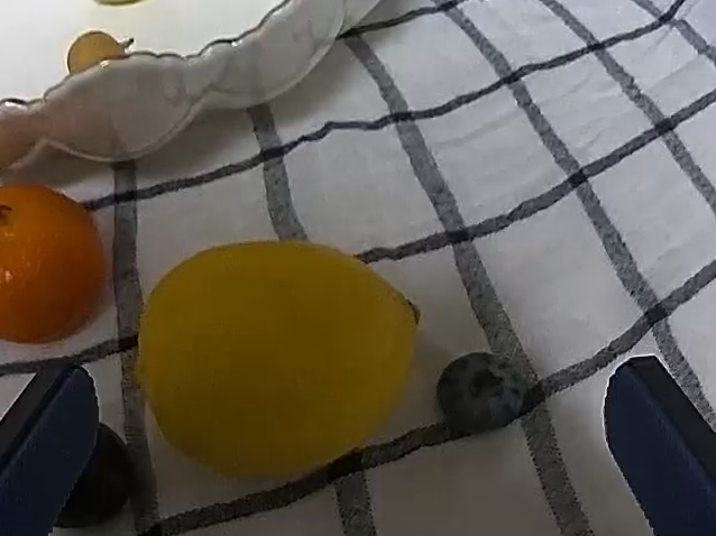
If the yellow lemon were exchanged with the small blue-grey fruit at x=482, y=393, would the yellow lemon have to travel rightward in the camera's view? Answer: yes
If I put my fingers on the left side of the yellow lemon, from the camera's view, are they between the yellow lemon and the small blue-grey fruit at x=482, y=393? Answer: no
To drag the checked cloth at x=566, y=129 away from the centre of the photo, which way should it be pulled, right or left? Answer: right
Would someone who claims the checked cloth at x=566, y=129 lies right of the image centre be mistaken? Answer: no
A slot cut to match the width of the yellow lemon is used for the small blue-grey fruit at x=482, y=393. Is the slot too wide or too narrow for it? Answer: too wide
Which would take less wrapping paper to cover completely, the small blue-grey fruit at x=482, y=393 or the yellow lemon? Answer: the small blue-grey fruit
